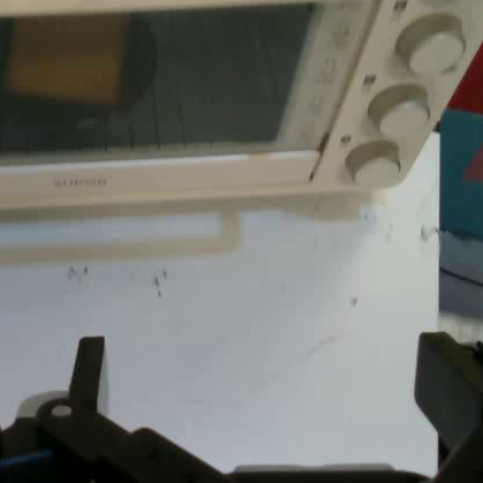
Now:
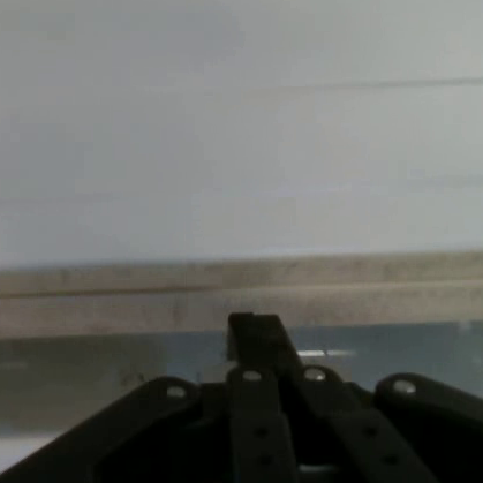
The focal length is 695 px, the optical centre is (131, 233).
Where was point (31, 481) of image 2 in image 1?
on the gripper
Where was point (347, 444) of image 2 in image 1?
on the gripper
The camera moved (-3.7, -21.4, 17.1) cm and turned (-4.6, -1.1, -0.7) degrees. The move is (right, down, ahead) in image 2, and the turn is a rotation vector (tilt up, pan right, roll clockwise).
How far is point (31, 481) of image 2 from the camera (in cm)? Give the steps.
Match in image 1: it moves with the camera, so can't triangulate
Estimated depth ≈ 10.6 cm
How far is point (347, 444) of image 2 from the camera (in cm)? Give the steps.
Match in image 1: it moves with the camera, so can't triangulate
Estimated depth ≈ 10.8 cm
